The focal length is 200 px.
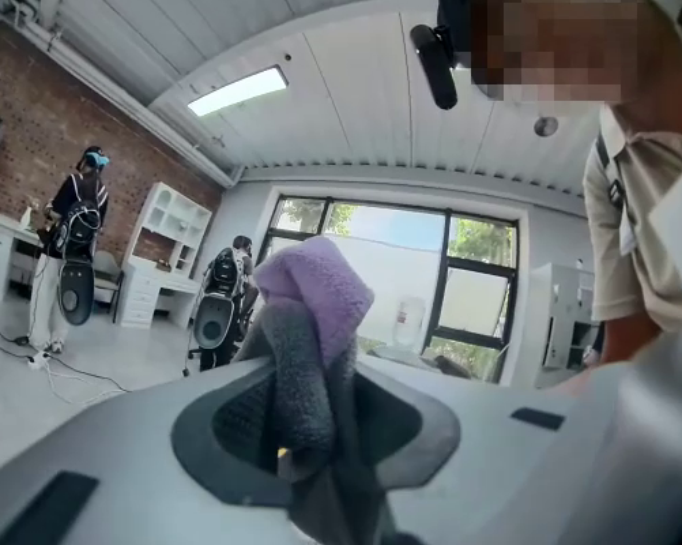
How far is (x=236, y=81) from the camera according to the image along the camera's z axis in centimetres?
112.2

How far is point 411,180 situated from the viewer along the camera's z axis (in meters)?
2.359

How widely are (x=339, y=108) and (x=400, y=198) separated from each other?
1379 millimetres

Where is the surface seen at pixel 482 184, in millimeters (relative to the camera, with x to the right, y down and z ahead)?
(1730, -1000, 2132)

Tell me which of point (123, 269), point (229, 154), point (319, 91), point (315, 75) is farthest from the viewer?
point (229, 154)

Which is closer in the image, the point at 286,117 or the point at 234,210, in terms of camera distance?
the point at 286,117

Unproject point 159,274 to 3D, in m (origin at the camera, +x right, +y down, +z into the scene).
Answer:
(-2.415, 0.082, 2.138)

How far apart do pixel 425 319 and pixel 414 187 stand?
1618 millimetres

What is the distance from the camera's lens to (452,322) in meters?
2.372

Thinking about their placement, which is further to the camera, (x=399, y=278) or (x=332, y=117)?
(x=399, y=278)

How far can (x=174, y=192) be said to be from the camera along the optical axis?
2.197 m

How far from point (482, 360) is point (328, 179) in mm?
3014

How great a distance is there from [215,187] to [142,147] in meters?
1.479

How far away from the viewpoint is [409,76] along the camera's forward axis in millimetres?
1224

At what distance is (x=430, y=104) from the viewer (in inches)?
56.57

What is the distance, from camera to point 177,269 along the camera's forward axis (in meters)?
2.697

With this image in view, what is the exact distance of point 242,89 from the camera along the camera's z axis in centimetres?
119.4

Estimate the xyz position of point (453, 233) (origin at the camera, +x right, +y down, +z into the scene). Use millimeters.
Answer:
(1482, -478, 2533)

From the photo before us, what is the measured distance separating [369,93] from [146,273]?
3131mm

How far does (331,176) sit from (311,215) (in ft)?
2.401

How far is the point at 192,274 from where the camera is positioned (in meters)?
3.135

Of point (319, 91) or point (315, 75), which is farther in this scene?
point (319, 91)

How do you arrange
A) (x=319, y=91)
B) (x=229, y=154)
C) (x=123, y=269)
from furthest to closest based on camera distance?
(x=229, y=154)
(x=123, y=269)
(x=319, y=91)
